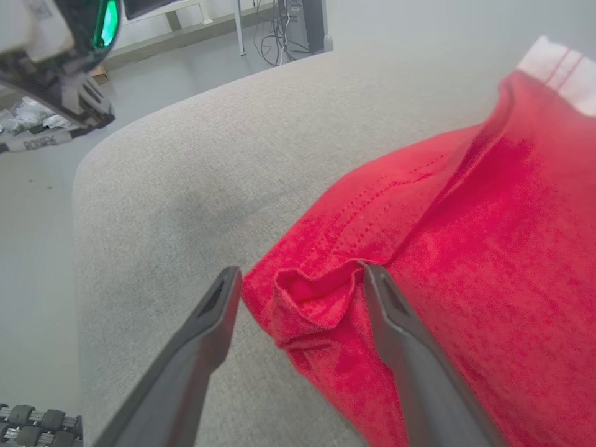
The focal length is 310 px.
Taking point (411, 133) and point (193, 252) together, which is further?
point (411, 133)

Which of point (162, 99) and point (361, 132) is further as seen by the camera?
point (162, 99)

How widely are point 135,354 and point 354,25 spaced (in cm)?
104.9

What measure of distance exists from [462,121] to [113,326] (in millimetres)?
293

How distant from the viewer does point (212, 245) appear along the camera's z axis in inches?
8.10

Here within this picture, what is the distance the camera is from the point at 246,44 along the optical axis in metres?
2.141

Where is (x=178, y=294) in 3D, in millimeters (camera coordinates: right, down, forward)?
(-73, 43, 183)

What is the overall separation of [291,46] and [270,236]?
195.9 cm

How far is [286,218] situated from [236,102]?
23.8cm

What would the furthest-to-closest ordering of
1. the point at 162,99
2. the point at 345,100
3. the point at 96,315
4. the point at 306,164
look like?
the point at 162,99
the point at 345,100
the point at 306,164
the point at 96,315

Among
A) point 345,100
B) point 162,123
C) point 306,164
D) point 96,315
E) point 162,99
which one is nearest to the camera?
point 96,315

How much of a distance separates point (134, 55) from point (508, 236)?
9.094 ft

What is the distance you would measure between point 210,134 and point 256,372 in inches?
10.22

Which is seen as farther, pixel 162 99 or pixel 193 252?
pixel 162 99

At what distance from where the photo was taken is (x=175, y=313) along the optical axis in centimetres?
17.4

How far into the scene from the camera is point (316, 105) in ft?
1.071

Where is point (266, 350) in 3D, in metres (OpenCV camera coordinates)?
(-0.015, 0.061, 0.144)

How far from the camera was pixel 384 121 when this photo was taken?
0.275m

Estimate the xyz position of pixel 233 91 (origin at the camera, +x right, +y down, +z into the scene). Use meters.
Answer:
(-0.086, -0.173, 0.419)

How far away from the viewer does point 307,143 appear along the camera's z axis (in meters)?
0.270

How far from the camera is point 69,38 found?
72 mm

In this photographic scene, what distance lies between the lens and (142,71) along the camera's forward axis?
2.207 metres

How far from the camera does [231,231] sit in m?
0.209
